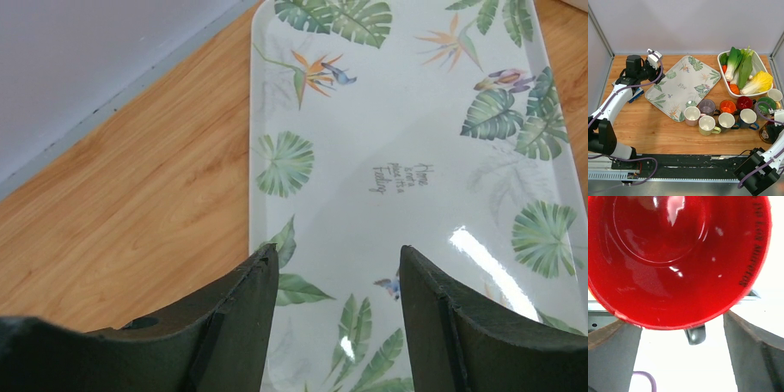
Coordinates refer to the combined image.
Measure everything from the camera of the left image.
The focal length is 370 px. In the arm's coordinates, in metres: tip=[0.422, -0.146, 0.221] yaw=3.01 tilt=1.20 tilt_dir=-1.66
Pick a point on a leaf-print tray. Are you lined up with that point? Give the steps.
Leaf-print tray: pixel (400, 130)
Where the gripper would land if lowered straight down: (364, 295)
Gap right in the image: about 0.039 m
Gap up in the image: about 0.165 m
Image right, in the arm's axes = (cos(yaw), sin(yaw)) = (cos(3.01), sin(3.01)) = (-0.991, 0.131)
Image up, in the arm's axes = (-sin(yaw), cos(yaw)) = (-0.131, -0.991)
Move = gap right * image right + gap up * image up = 0.039 * (-0.991, 0.131) + 0.165 * (-0.131, -0.991) = (-0.060, -0.158) m
Goal = tip + move = (0.422, -0.146) + (-0.060, -0.158) = (0.362, -0.304) m
Length of the move = sqrt((-0.060)^2 + (-0.158)^2) = 0.169 m
Lined up (within 0.02 m)? 0.169 >= 0.02, so no
